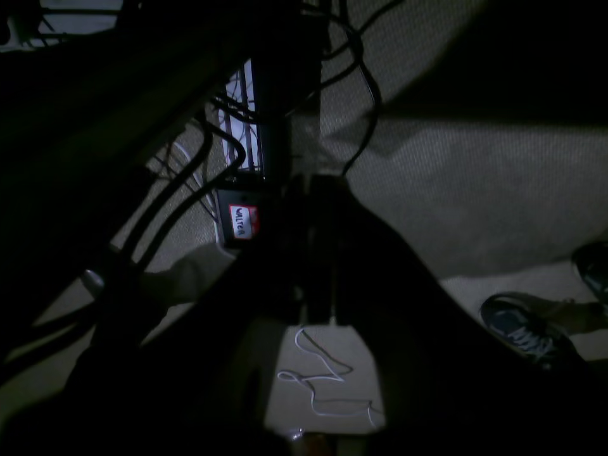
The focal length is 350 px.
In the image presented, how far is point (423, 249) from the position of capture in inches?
28.73

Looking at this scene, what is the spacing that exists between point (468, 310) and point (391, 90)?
589mm

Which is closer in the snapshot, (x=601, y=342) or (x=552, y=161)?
(x=552, y=161)

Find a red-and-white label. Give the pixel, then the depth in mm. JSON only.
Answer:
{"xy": [240, 223], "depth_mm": 625}

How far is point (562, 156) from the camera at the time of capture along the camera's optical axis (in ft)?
1.891

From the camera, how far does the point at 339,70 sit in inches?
20.48

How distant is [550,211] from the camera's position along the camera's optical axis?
64.8cm

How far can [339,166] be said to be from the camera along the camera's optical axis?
0.619 m

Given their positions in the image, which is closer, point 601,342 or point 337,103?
point 337,103

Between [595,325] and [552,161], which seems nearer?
[552,161]

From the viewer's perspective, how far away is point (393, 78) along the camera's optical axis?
522mm

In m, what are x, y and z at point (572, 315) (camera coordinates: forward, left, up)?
(0.830, -0.679, -0.222)

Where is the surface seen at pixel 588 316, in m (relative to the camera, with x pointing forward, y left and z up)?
(0.829, -0.722, -0.226)

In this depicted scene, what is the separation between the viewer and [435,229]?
27.28 inches

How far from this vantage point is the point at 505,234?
2.256ft

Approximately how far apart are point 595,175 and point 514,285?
0.295 meters

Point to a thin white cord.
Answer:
(335, 374)

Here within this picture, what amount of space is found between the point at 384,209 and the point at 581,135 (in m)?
0.354

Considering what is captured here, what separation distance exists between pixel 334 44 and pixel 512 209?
0.455m
